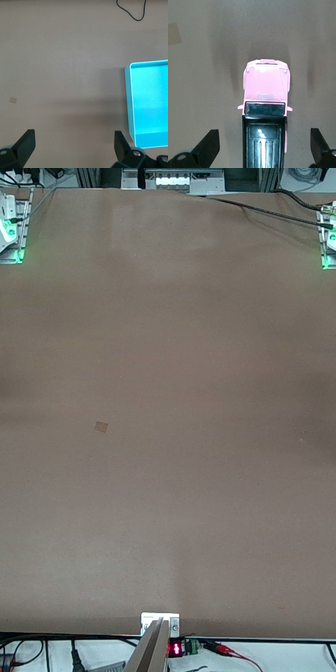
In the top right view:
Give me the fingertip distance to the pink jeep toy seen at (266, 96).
about 4.3 centimeters
